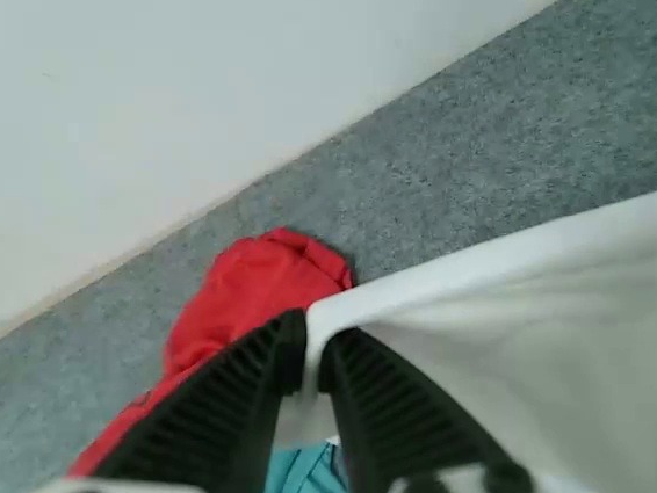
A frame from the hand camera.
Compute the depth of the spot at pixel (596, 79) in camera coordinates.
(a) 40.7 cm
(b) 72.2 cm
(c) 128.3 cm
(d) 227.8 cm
a
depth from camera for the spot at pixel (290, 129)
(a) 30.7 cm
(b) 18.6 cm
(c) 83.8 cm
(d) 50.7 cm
d
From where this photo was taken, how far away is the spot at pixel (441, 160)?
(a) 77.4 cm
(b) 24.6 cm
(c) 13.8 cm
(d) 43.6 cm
d
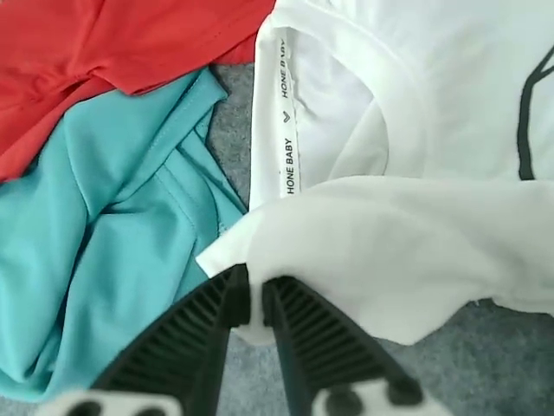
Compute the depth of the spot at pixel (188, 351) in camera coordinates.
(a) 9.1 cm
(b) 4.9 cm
a
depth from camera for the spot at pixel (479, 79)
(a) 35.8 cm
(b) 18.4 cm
b
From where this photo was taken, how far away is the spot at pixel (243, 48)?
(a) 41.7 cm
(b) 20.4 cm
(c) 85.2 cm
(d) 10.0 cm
b
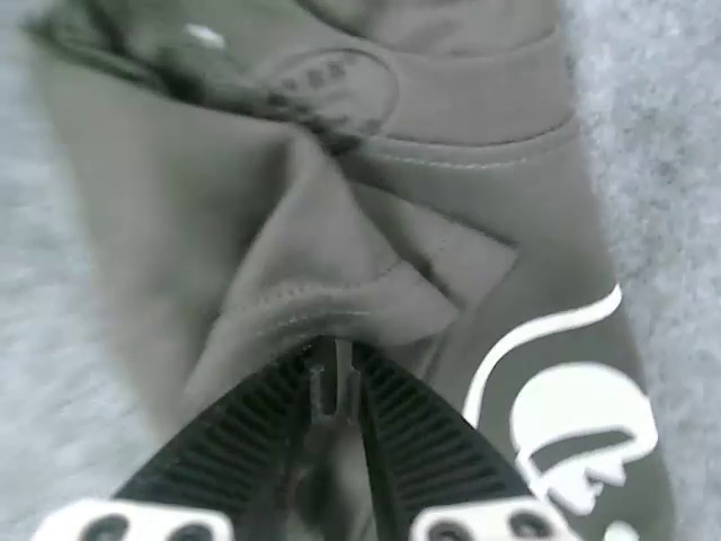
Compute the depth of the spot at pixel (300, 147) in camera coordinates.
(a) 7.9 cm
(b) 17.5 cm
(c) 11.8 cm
c
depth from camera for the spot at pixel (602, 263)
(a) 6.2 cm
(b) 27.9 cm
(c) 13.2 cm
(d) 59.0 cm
c
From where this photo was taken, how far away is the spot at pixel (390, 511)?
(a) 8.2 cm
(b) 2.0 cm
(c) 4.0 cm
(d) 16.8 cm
a
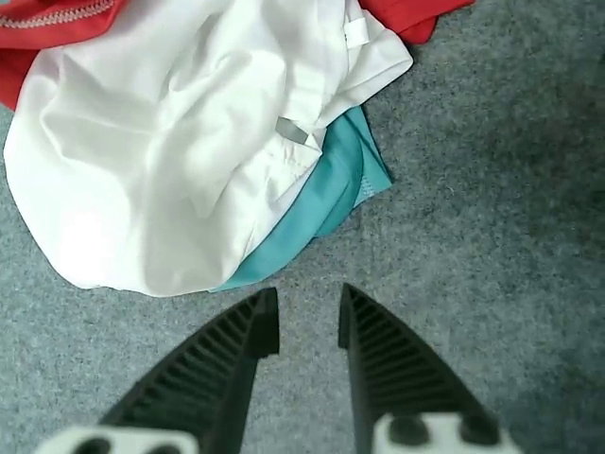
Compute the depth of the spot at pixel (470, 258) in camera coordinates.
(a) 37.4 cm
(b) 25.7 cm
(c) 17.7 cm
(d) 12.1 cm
b
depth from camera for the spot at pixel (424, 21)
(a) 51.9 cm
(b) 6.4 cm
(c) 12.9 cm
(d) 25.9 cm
d
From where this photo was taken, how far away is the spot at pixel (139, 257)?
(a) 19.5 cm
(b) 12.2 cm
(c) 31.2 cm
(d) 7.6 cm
a
